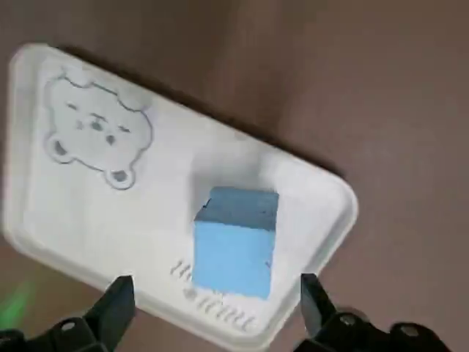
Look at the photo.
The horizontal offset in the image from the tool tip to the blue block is 0.6 centimeters right.
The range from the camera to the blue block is 21.0 centimeters.
